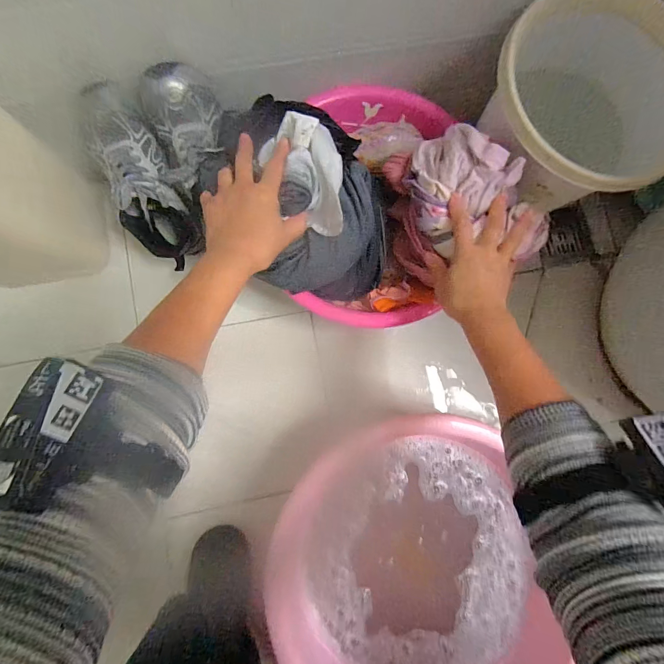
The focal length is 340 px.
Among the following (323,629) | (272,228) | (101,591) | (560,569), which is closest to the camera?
(101,591)

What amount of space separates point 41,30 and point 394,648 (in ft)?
3.021

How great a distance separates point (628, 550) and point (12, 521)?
34.7 centimetres

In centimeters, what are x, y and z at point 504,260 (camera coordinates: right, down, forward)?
(20.7, -8.6, 41.0)

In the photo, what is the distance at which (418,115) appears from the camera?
0.533 m

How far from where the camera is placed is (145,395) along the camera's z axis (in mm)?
220

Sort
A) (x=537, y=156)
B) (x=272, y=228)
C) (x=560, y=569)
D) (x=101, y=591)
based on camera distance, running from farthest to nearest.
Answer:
(x=537, y=156)
(x=272, y=228)
(x=560, y=569)
(x=101, y=591)

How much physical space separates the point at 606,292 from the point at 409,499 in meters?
0.506

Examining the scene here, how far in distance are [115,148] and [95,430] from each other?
42.8 centimetres

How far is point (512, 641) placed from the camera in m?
0.506

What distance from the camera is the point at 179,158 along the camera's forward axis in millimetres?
458

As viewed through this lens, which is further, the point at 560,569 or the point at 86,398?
the point at 560,569

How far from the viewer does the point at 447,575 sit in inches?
20.29

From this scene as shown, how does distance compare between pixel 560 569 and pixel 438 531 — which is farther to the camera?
pixel 438 531

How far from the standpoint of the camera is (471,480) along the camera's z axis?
52.5 centimetres

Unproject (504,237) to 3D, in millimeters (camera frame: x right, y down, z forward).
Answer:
(209, -114, 416)

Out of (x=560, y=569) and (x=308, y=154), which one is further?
(x=308, y=154)

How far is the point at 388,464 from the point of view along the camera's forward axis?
0.523 m

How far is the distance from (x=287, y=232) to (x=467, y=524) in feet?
1.623

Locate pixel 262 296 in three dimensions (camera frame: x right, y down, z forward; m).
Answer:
(-0.124, -0.063, 0.609)

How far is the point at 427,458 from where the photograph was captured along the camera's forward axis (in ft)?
1.737

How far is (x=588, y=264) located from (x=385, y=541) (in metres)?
0.632

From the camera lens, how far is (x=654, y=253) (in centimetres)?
52.4
